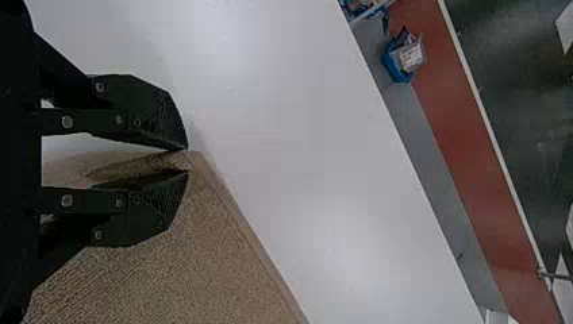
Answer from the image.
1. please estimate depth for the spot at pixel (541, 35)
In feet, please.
13.3
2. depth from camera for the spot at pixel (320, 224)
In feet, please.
0.9
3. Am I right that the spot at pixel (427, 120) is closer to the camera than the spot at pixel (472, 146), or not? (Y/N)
Y
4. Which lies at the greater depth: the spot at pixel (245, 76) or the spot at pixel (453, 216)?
spot at pixel (453, 216)
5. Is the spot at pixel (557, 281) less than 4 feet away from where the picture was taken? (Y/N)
N
